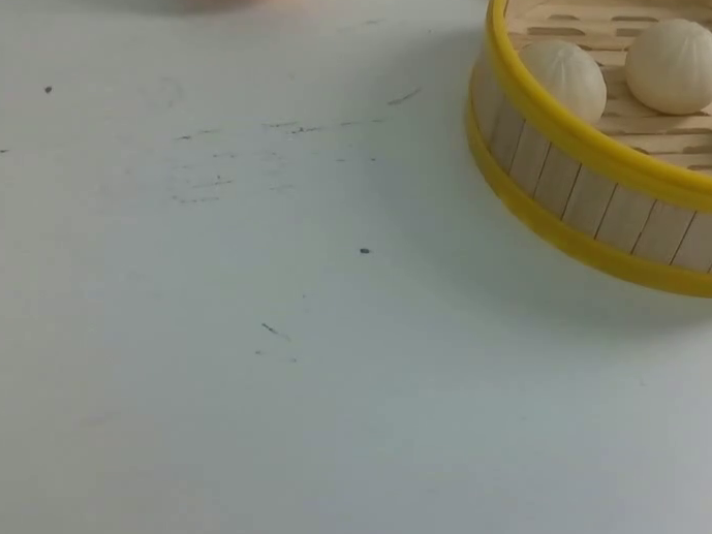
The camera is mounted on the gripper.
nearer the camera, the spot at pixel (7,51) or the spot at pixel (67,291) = the spot at pixel (67,291)
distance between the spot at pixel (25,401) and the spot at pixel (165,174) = 0.132 metres
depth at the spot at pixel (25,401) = 0.359 metres
